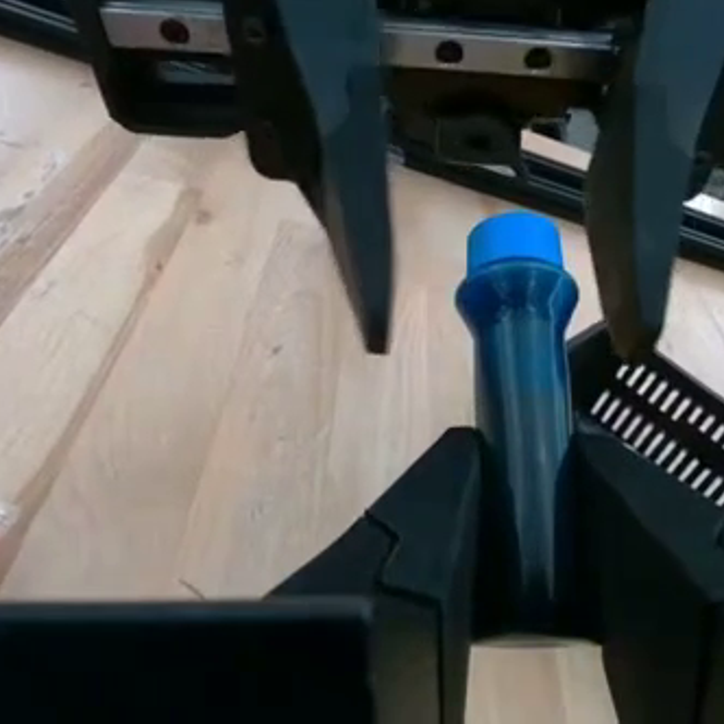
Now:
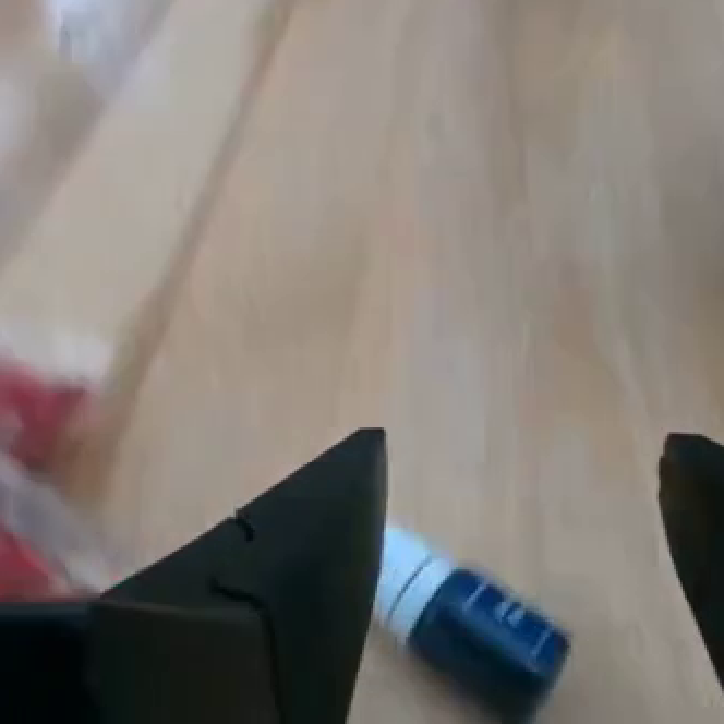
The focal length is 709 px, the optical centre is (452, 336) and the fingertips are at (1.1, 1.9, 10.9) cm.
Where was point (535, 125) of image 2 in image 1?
[349, 359]
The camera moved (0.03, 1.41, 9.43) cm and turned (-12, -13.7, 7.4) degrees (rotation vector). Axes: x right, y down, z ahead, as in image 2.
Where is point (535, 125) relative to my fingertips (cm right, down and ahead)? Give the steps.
Same point in image 1: (349, 359)
Lens distortion: small
Corrected for the turn = (349, 359) rotated by (12, 13.7, -7.4) degrees = (513, 211)
Shift in y = 211 - 125 = 86 px
Pixels from centre = 211 - 336 = -125 px
Depth = (focal length * move down - pixels from centre * move ahead) / shift = (709 * 1.41 - (-125) * 9.43) / 86 = (999.69 - (-1178.75)) / 86 = 2178.44 / 86 = 25.3 cm
Right of the camera = (x - centre x) * depth / focal length = (535 - 452) * 25.3 / 709 = 3.0 cm
Down from the camera = (y - centre y) * depth / focal length = (125 - 336) * 25.3 / 709 = -7.5 cm
From the fingertips = (right, down, depth) - fingertips = (3.0, -7.5, 25.3) - (1.1, 1.9, 10.9) = (1.9, -9.4, 14.4) cm
Is that point where the fingertips would close? no
